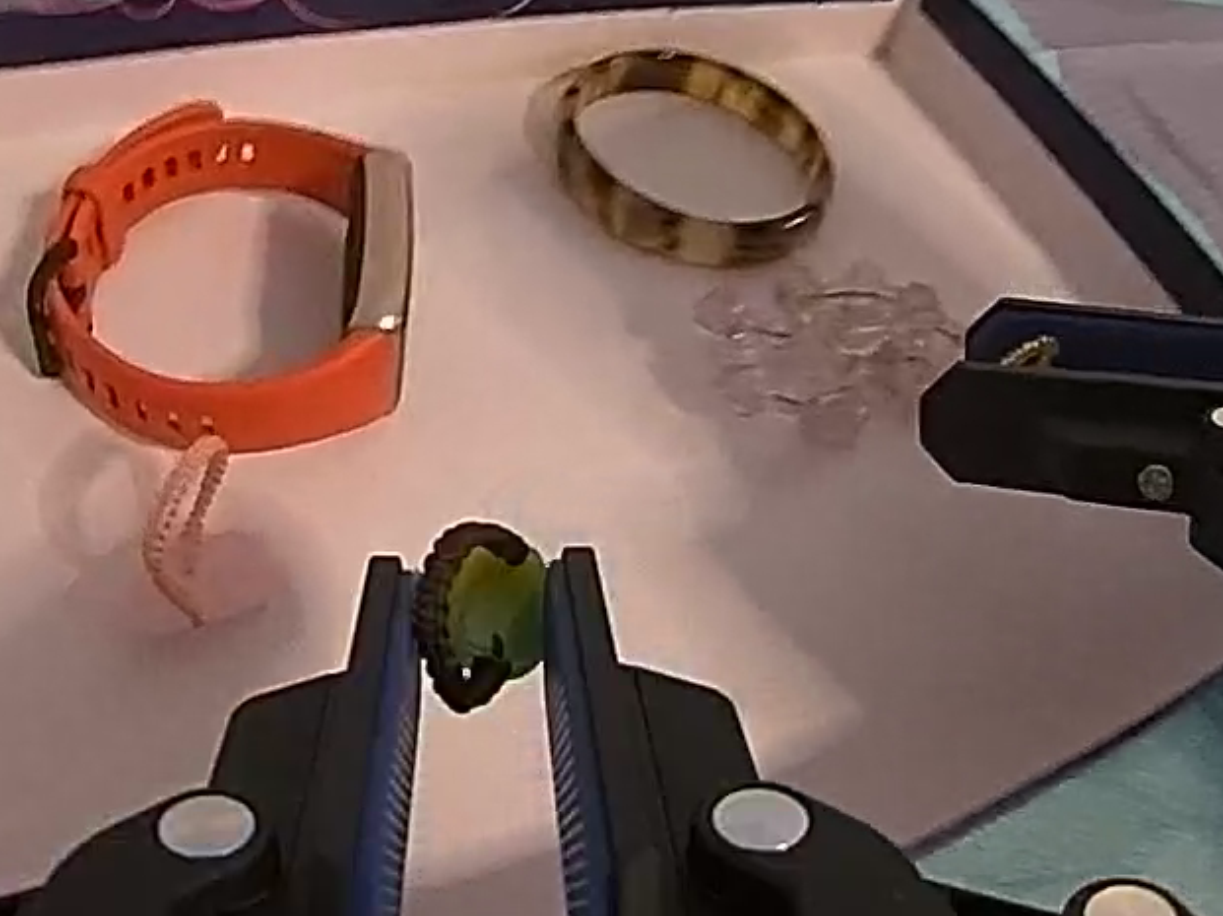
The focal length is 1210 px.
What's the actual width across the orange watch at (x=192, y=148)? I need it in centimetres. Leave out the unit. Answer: 5.9
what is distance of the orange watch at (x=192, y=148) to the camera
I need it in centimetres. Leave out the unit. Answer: 21.5
